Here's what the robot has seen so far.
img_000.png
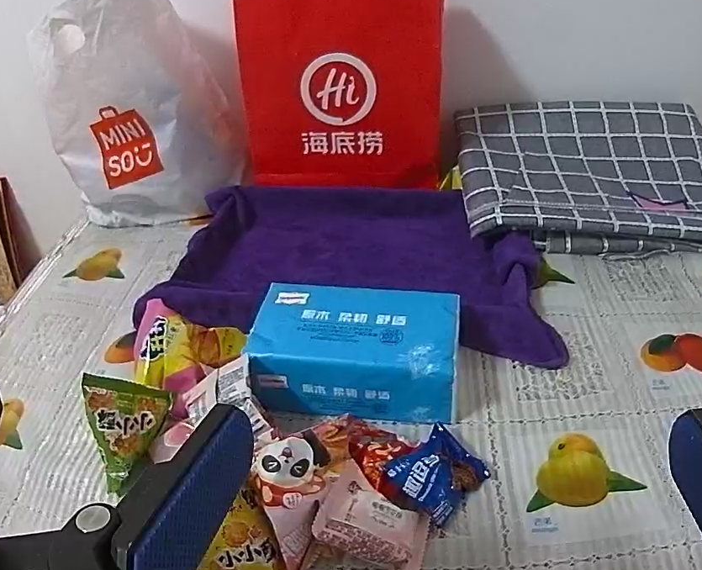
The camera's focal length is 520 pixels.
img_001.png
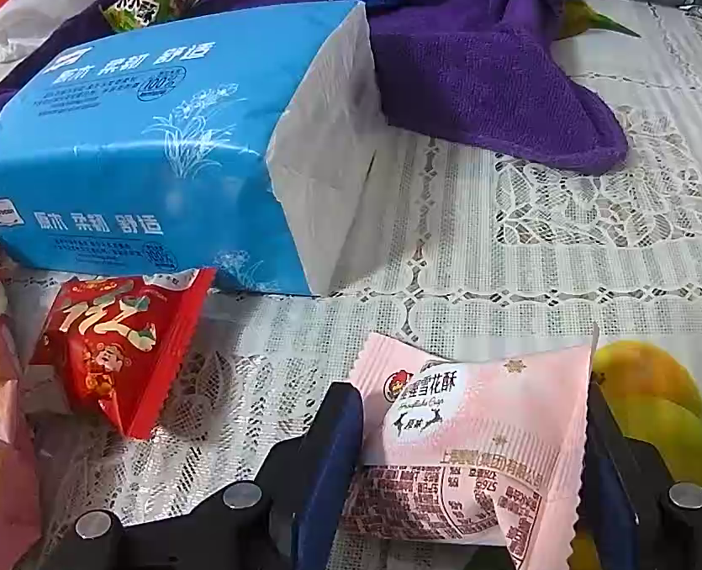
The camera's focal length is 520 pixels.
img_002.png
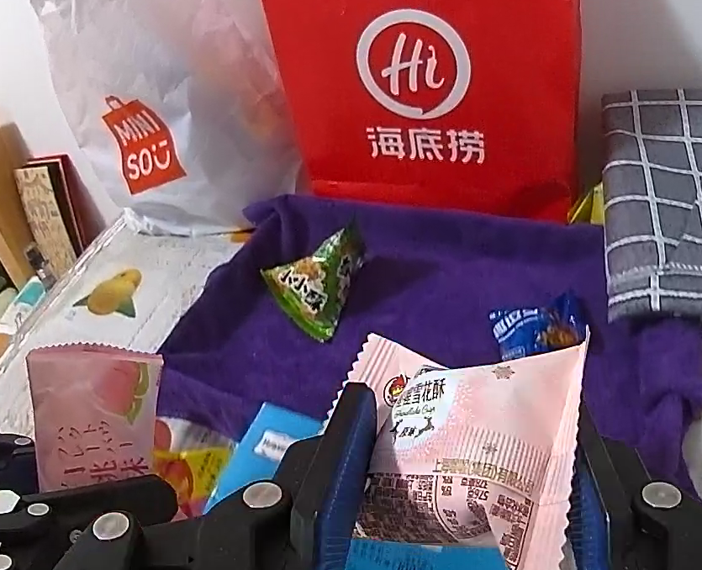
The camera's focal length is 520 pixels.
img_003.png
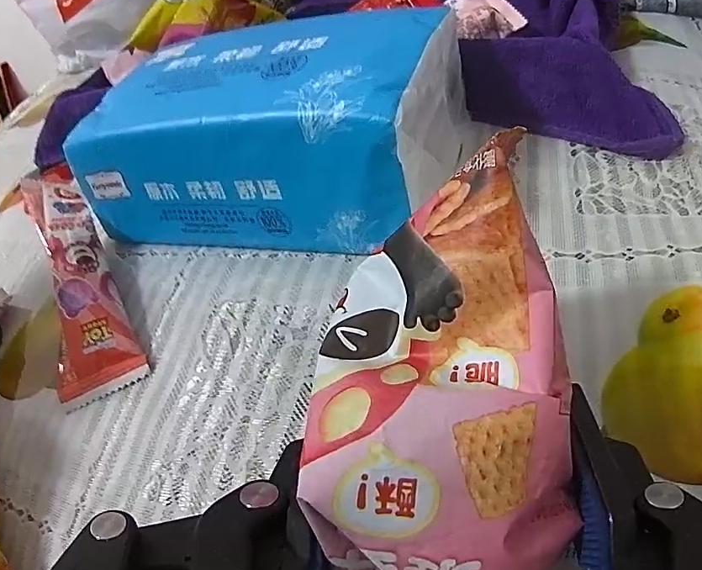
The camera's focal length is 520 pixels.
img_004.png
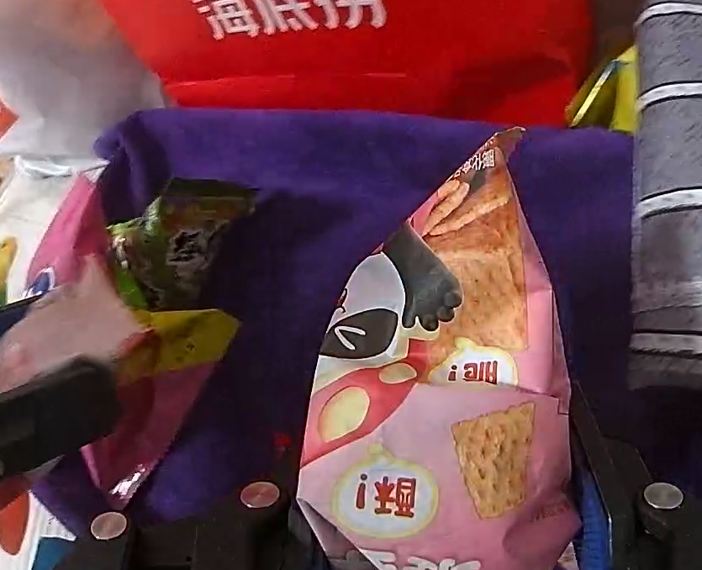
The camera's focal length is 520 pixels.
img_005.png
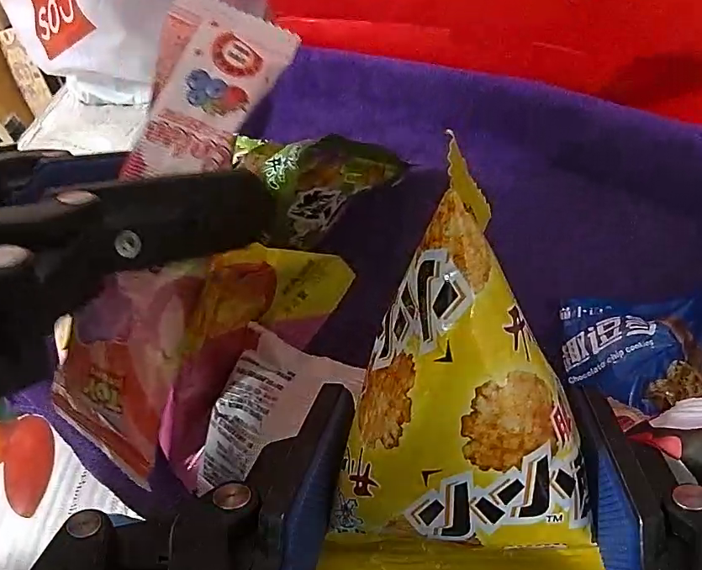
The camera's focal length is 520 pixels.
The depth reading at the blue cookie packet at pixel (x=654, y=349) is 14.0cm.
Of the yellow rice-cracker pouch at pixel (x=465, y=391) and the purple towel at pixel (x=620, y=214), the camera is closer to the yellow rice-cracker pouch.
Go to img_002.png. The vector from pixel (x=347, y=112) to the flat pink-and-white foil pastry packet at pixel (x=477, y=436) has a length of 33.9cm.
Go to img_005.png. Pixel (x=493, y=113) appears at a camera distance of 20.1cm.
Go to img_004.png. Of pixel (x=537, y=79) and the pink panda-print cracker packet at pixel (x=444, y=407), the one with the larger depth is pixel (x=537, y=79).
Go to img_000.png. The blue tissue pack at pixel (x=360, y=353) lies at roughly 35.6cm from the camera.
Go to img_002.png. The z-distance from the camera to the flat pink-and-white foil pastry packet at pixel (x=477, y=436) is 9.0cm.
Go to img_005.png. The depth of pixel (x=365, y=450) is 8.9cm.
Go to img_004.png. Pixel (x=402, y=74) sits 19.5cm from the camera.
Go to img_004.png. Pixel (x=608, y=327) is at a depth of 15.6cm.
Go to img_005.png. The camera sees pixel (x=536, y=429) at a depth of 8.0cm.
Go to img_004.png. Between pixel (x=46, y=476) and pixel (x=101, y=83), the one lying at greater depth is pixel (x=101, y=83).
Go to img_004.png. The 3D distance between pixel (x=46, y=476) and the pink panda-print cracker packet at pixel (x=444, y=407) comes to 20.9cm.
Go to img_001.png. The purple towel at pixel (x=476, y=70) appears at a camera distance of 16.9cm.
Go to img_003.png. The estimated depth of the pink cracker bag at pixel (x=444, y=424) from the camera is 7.6cm.
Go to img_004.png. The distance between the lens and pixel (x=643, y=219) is 13.5cm.
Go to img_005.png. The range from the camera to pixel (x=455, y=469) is 8.1cm.
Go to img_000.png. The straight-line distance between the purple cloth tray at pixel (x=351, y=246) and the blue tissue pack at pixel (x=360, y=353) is 22.4cm.
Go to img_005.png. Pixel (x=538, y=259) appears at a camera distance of 18.3cm.
